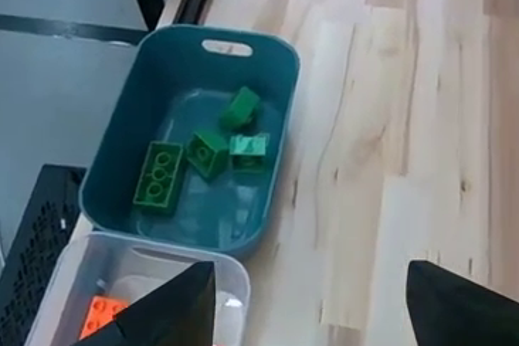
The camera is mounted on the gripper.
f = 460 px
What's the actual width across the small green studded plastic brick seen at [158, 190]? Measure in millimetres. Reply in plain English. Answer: The span of the small green studded plastic brick seen at [158, 190] from edge to edge is 39 millimetres.
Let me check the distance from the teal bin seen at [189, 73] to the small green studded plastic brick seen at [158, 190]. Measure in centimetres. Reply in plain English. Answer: A straight line from the teal bin seen at [189, 73] to the small green studded plastic brick seen at [158, 190] would be 12.6 centimetres long.
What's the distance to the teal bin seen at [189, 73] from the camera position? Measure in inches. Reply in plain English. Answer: From where the picture was taken, the teal bin seen at [189, 73] is about 18.0 inches away.
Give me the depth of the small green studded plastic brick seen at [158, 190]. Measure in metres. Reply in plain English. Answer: The estimated depth of the small green studded plastic brick seen at [158, 190] from the camera is 0.421 metres.
